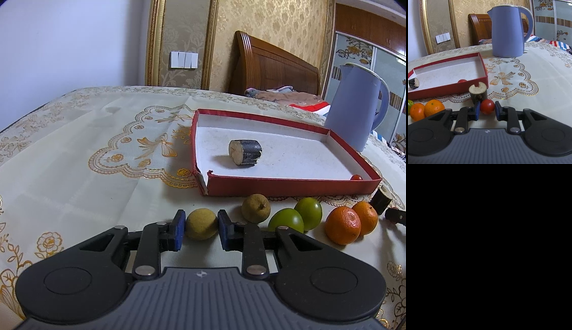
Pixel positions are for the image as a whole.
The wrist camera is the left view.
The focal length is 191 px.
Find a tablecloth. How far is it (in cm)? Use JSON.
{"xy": [101, 177], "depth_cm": 20.4}
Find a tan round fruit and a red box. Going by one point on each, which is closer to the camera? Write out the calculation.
Tan round fruit: pixel (201, 223), depth ≈ 13.7 cm
Red box: pixel (291, 183), depth ≈ 19.0 cm
Compare the depths: 13.7 < 19.0
Closer: tan round fruit
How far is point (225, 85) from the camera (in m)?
1.224
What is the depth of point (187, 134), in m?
0.312
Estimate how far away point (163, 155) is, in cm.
25.3
